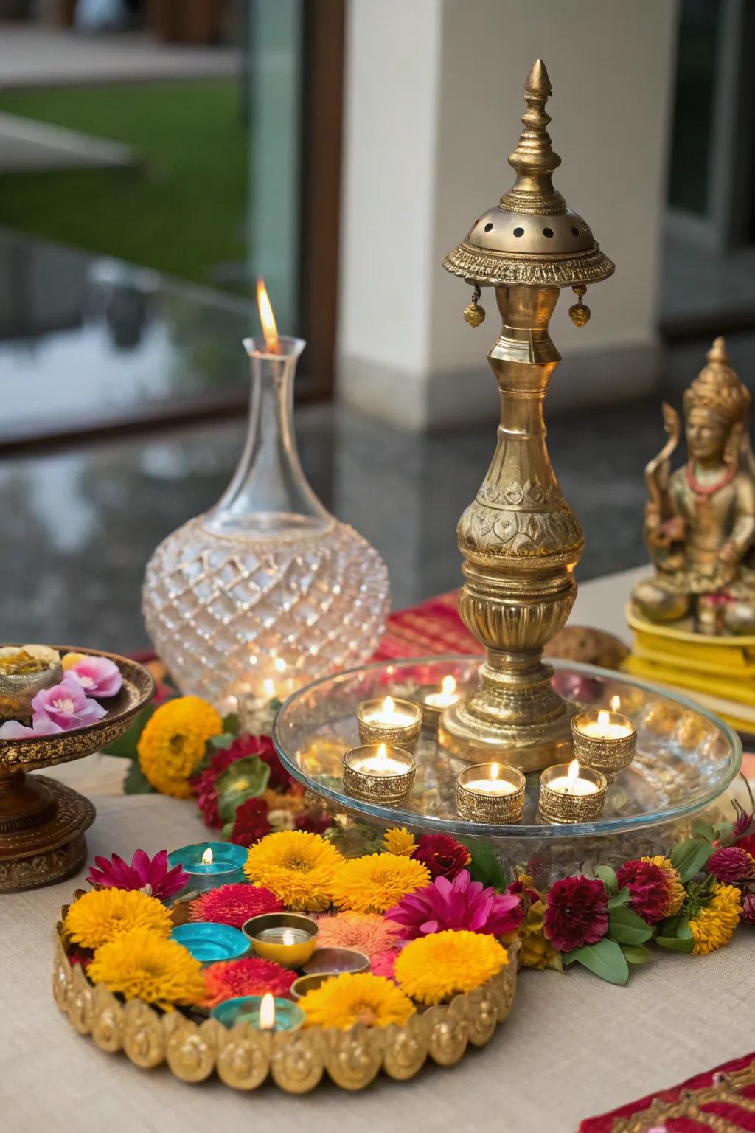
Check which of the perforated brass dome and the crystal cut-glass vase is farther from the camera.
crystal cut-glass vase
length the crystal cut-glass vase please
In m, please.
0.26
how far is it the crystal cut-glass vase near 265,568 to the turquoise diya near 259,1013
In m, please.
0.51
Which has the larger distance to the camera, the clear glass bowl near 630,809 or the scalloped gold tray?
clear glass bowl
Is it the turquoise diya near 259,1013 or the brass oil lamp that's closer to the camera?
turquoise diya
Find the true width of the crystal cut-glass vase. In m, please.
0.17
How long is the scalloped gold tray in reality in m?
0.22
